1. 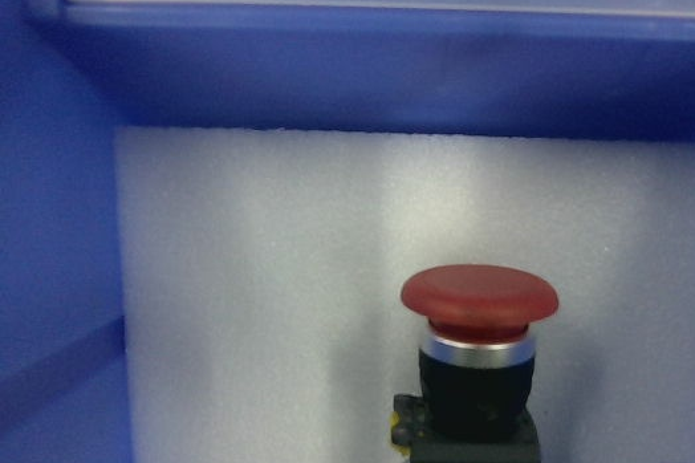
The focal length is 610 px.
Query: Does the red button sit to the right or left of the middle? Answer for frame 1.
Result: right
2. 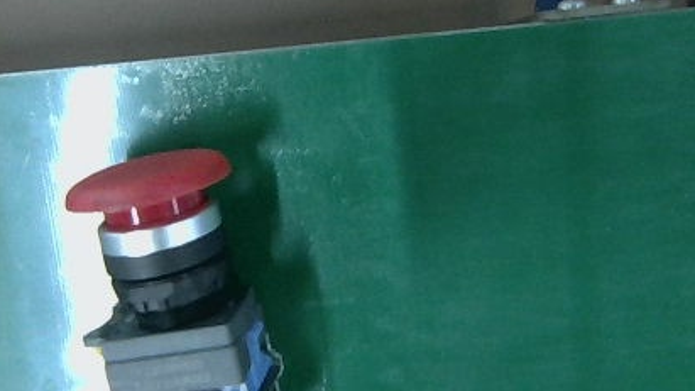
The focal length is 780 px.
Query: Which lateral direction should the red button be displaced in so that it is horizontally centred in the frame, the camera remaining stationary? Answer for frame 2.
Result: right
